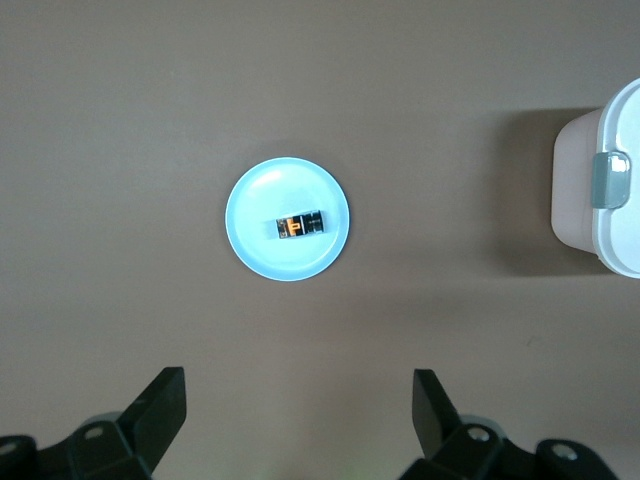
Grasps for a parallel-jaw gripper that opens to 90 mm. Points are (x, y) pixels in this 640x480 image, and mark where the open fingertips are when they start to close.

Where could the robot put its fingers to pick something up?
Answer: [[231, 263], [258, 245]]

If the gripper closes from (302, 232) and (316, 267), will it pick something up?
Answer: No

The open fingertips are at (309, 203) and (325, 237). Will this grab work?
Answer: Yes

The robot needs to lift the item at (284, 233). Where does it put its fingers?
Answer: [[297, 208], [303, 240]]

